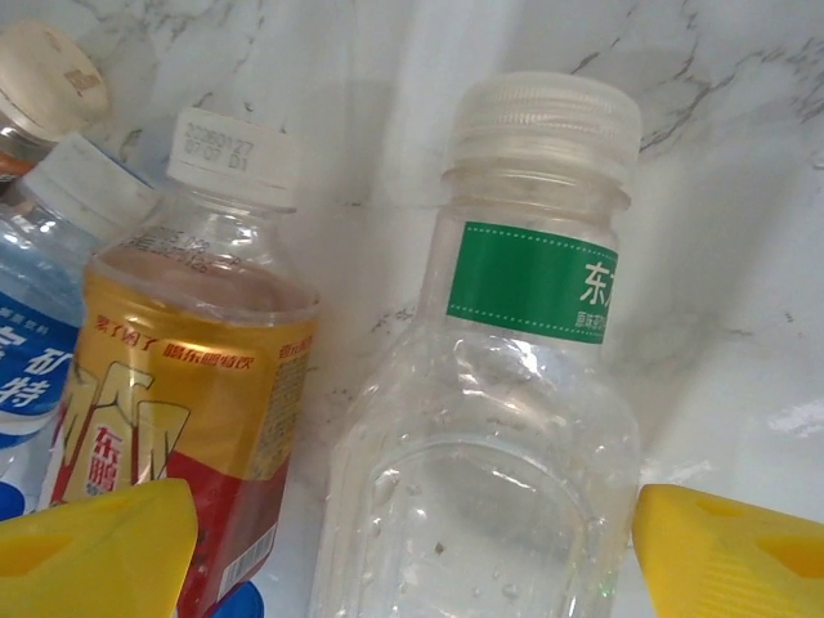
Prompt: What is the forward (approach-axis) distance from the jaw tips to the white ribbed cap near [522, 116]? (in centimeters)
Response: Approx. 3.8cm

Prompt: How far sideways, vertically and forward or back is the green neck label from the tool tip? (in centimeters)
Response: Right 2.2cm; up 3.7cm; forward 2.1cm

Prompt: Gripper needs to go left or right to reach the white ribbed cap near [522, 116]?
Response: Right

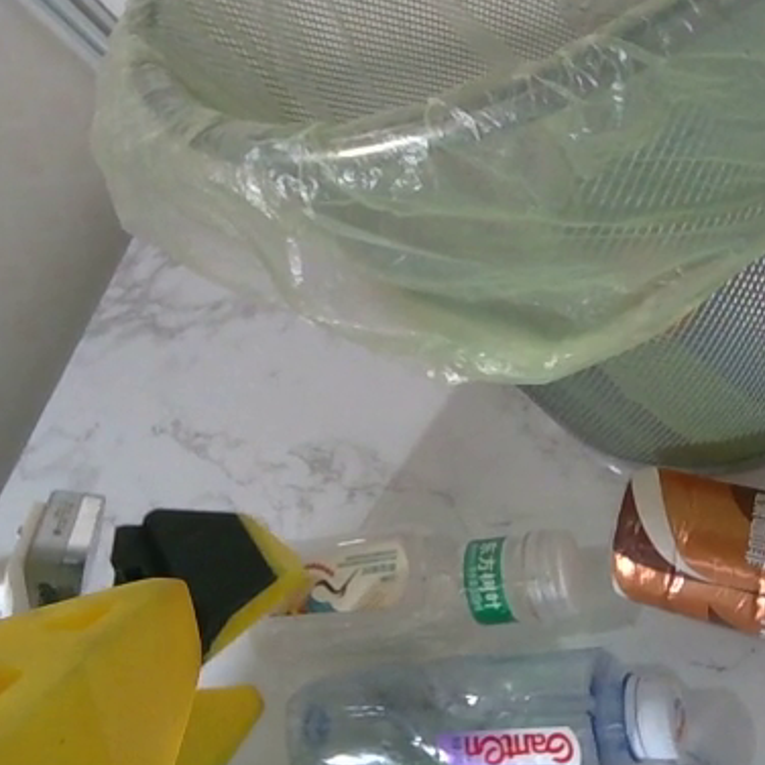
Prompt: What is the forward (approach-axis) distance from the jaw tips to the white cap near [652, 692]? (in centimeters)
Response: Approx. 16.1cm

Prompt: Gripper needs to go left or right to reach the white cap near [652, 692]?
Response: Right

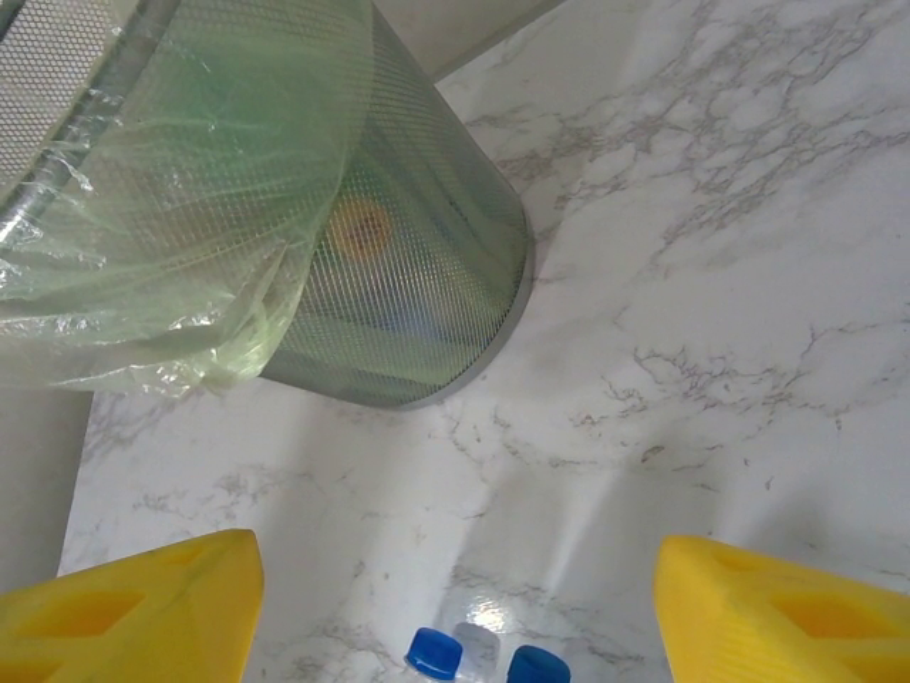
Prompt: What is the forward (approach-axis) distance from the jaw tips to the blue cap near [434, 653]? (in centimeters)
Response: Approx. 14.4cm

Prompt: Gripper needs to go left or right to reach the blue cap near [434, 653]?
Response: Left

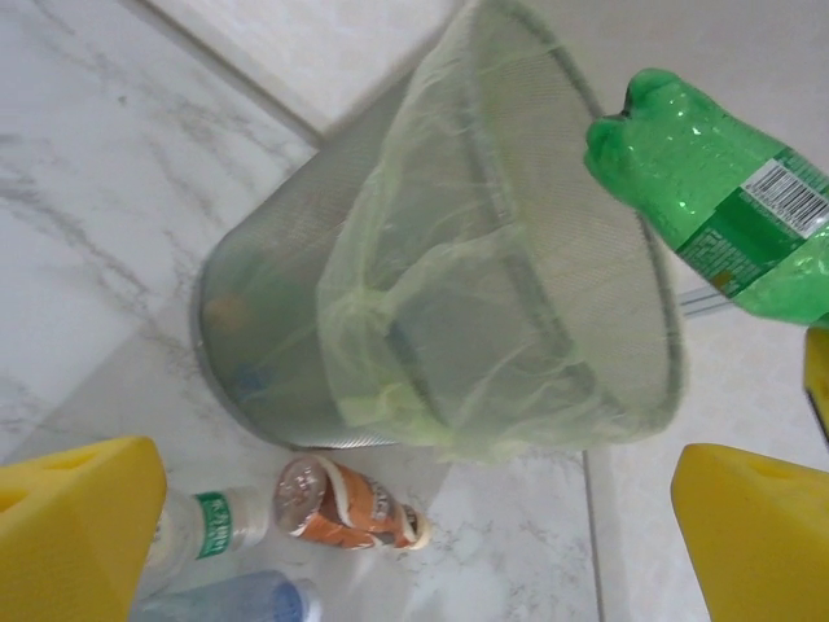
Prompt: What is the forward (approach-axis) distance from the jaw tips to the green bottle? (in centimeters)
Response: Approx. 13.9cm

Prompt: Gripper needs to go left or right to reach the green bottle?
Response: Right

